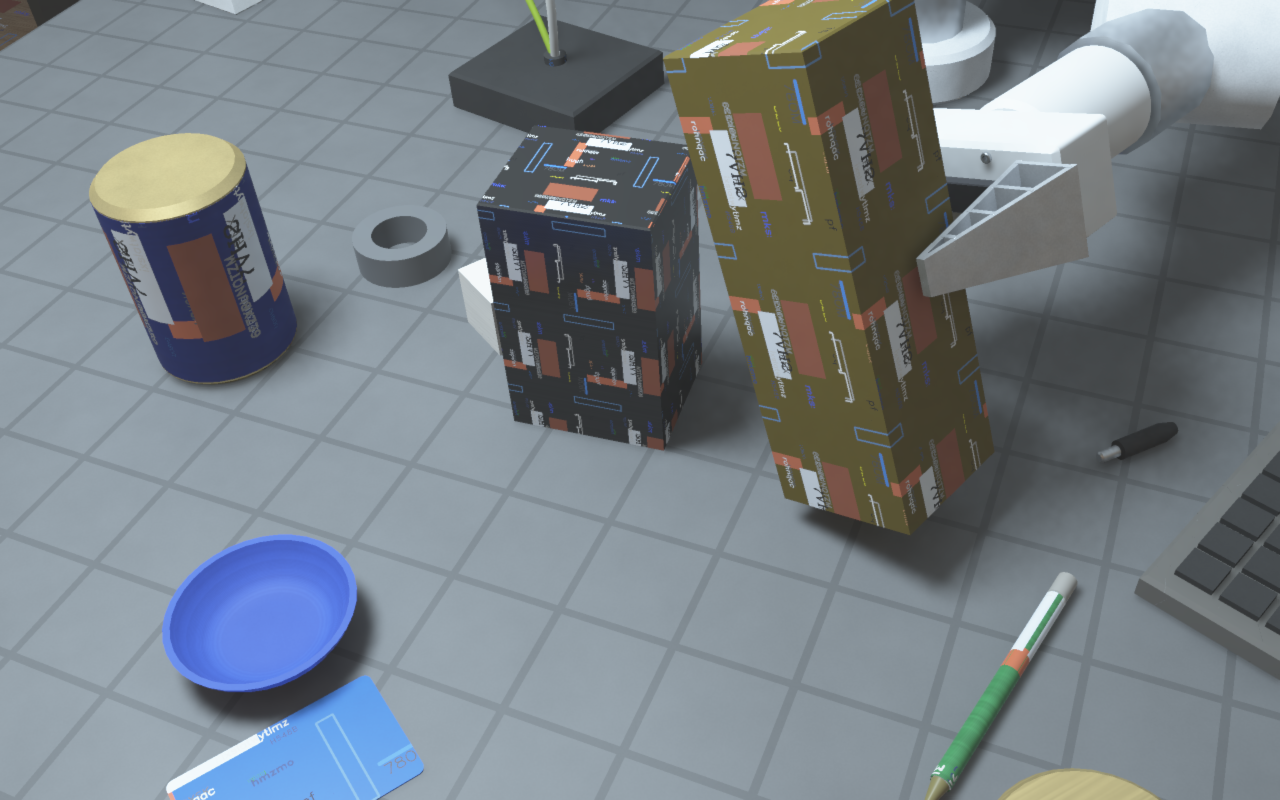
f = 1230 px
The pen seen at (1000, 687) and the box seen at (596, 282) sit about 23 cm from each other.
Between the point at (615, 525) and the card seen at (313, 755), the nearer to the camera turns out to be the card seen at (313, 755).
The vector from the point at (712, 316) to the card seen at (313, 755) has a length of 31 cm.
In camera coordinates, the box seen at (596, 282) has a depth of 53 cm.
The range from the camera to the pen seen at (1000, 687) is 48 cm.
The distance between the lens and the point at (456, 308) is 68 cm.
